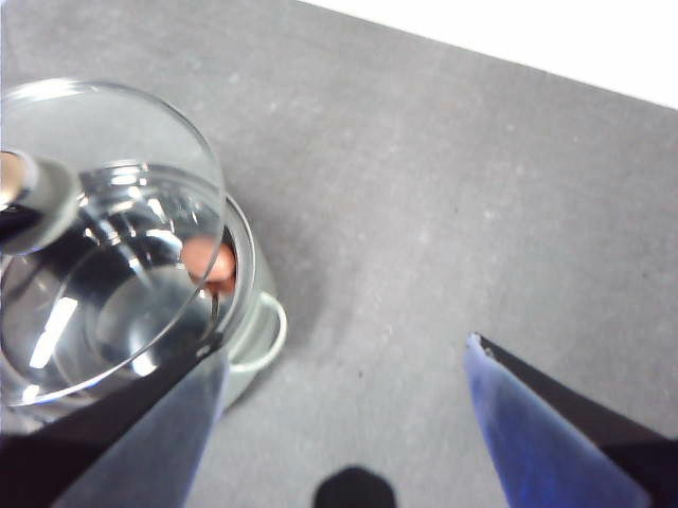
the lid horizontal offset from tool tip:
left: 0.211 m
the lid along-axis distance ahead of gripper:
0.327 m
